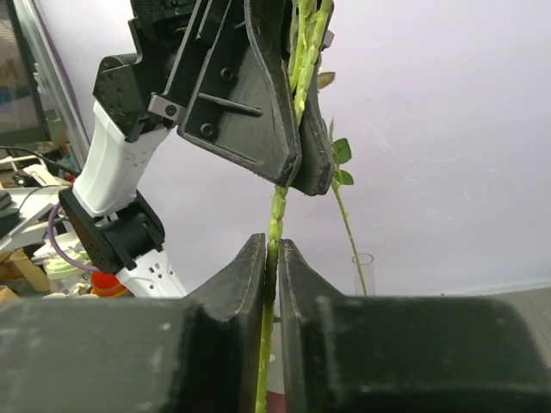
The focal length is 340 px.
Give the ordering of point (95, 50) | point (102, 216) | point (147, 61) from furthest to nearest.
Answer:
point (95, 50), point (102, 216), point (147, 61)

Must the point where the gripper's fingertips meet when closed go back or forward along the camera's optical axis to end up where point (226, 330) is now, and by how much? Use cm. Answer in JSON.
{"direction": "back", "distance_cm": 10.5}

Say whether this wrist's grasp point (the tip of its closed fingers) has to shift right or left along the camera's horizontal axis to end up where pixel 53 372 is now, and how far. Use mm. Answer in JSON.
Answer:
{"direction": "left", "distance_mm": 17}

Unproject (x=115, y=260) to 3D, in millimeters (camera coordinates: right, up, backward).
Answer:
(-210, -71, -437)

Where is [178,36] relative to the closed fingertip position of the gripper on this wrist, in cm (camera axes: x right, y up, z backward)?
(-7.0, 14.4, -10.0)

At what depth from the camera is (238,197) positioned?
72.7 centimetres

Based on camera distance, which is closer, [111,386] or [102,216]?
[111,386]

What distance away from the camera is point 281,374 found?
2.048 feet

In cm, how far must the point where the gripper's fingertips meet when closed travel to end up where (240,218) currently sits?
60.2

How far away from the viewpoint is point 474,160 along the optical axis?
672 mm

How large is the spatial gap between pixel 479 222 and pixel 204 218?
0.599 meters

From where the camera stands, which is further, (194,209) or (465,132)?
(194,209)

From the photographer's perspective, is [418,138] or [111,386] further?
[418,138]

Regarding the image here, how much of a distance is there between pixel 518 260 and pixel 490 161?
0.256 m

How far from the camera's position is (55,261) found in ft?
2.657

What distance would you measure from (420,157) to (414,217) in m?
0.133

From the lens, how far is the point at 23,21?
54.1 centimetres

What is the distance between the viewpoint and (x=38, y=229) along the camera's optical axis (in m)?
0.588

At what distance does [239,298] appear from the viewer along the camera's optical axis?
8.0 centimetres

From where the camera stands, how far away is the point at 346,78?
0.625 metres

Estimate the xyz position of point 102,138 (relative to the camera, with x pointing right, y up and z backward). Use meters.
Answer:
(-0.178, 0.070, -0.343)

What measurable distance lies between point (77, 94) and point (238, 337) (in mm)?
725

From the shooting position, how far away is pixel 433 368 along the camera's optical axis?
30 mm

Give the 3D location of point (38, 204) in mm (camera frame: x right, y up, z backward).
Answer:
(-400, 3, -559)

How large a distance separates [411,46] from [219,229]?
0.527 meters

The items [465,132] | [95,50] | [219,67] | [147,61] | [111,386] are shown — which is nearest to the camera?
[111,386]

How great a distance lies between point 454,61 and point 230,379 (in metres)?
0.702
